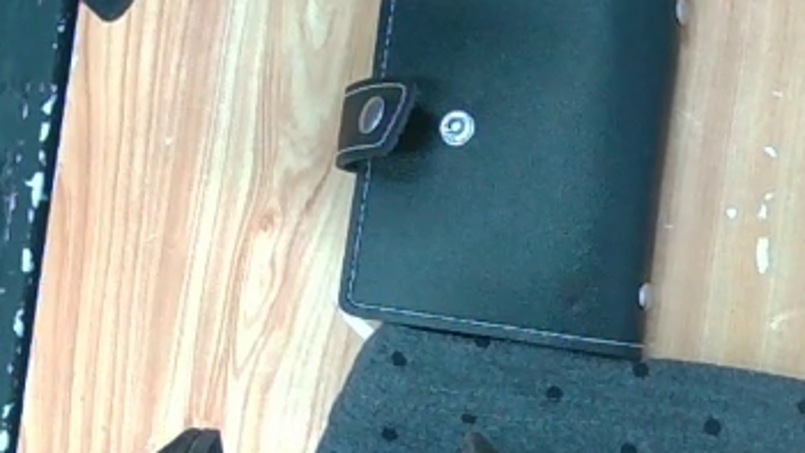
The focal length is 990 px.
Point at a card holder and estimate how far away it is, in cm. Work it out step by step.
Pixel: (504, 123)
Edge pixels: (342, 107), (664, 148)
Size in the image = √((664 − 342)² + (148 − 107)²) = 325 px
Real size ≈ 8.2 cm
Distance from the camera = focal length × real size ÷ size in the image = 990 × 8.2 ÷ 325 = 25.0 cm
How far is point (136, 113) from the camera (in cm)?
30.5
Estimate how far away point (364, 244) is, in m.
0.26
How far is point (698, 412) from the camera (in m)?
0.25
